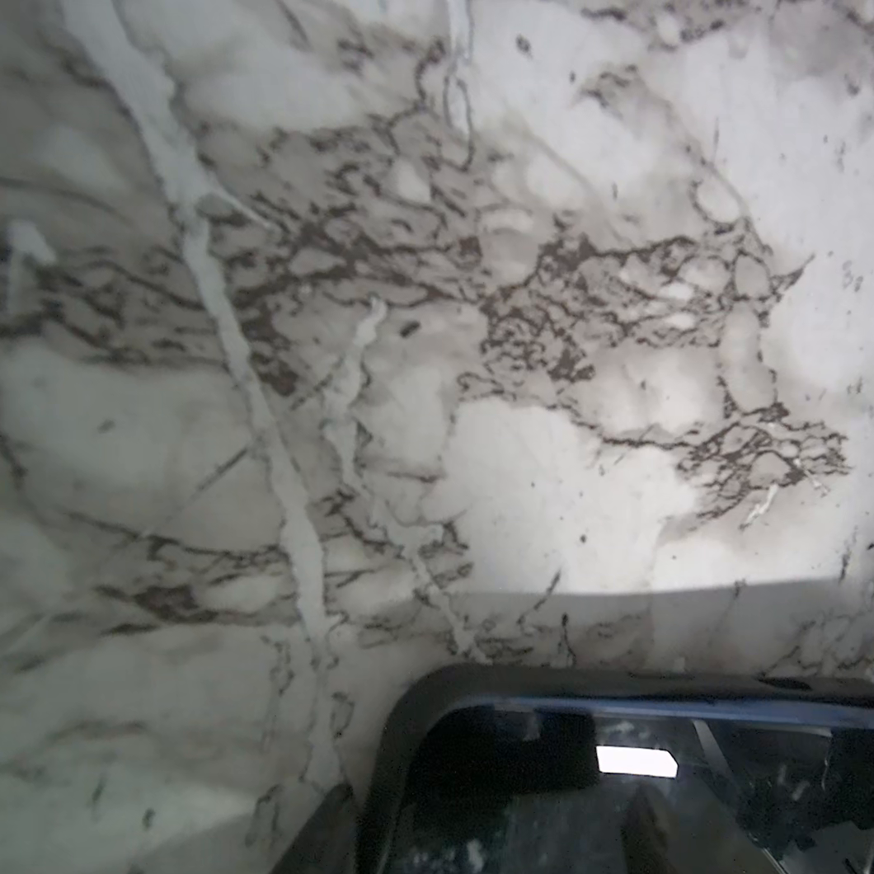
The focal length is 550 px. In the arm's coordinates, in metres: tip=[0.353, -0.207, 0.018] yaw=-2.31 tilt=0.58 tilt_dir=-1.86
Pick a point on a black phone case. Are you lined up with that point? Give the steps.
Black phone case: at (405, 723)
Spot straight below the gripper: (484, 822)
Error right in the image ≈ -0.010 m
Error up in the image ≈ 0.017 m
Image right, in the arm's axes = (cos(yaw), sin(yaw)) = (cos(-2.31), sin(-2.31)) = (-0.674, -0.739)
Image up, in the arm's axes = (-sin(yaw), cos(yaw)) = (0.739, -0.674)
Move = error right * image right + error up * image up = -0.010 * (-0.674, -0.739) + 0.017 * (0.739, -0.674) = (0.019, -0.004) m
Target = tip + move = (0.353, -0.207) + (0.019, -0.004) = (0.372, -0.211) m
Distance to move = sqrt(0.019^2 + (-0.004)^2) = 0.019 m
Lined up (within 0.02 m)? 0.019 < 0.02, so yes
